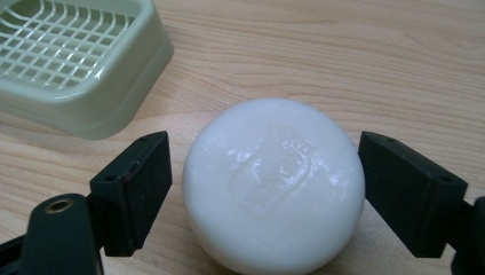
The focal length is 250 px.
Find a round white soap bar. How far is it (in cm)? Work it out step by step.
Position in the image: (273, 182)
Opposite edges: (183, 186), (364, 186)
Apparent span = 364 - 183 = 181 px
Physical span ≈ 5.7 cm
Distance from the camera = focal length · physical span / apparent span = 250 · 5.7 / 181 = 7.9 cm
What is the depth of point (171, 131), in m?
0.136
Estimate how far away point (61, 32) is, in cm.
15.5
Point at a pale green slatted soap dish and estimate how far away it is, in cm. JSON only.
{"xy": [86, 48], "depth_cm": 15.1}
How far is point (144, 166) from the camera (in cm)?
7.4
